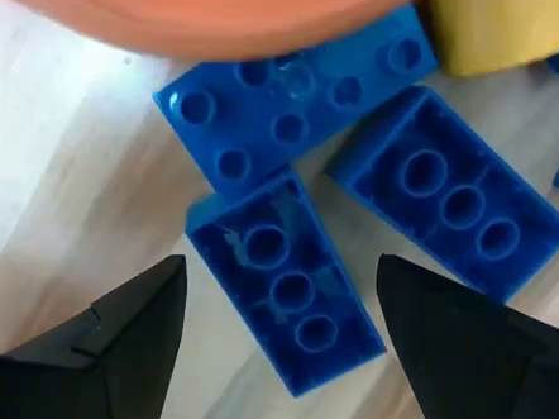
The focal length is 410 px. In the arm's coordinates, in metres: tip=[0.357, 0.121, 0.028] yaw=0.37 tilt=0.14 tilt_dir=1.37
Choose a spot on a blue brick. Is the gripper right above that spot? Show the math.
Blue brick: pixel (288, 286)
Going straight down, the gripper lands at: (284, 273)
Gap right in the picture ≈ 0.001 m
Gap up in the picture ≈ -0.005 m
Picture right, in the arm's axes = (cos(yaw), sin(yaw)) = (cos(0.37), sin(0.37)) = (0.932, 0.362)
Picture up, in the arm's axes = (-sin(yaw), cos(yaw)) = (-0.362, 0.932)
Move = gap right × picture right + gap up × picture up = 0.001 × (0.932, 0.362) + (-0.005) × (-0.362, 0.932) = (0.003, -0.004) m
Goal = tip + move = (0.357, 0.121) + (0.003, -0.004) = (0.360, 0.117) m
Distance to move = √(0.003² + (-0.004)²) = 0.005 m
Lined up (within 0.02 m)? 0.005 < 0.02, so yes
